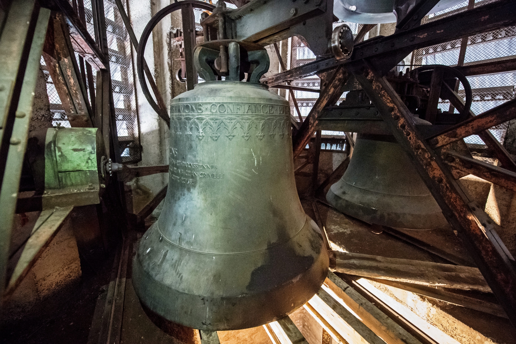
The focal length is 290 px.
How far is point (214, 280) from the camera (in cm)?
130.4
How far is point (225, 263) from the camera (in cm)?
133.3
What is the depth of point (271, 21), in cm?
173.9
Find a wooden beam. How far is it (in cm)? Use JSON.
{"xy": [410, 271], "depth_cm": 194.0}
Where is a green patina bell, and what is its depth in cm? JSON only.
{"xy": [229, 207], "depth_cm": 136.0}
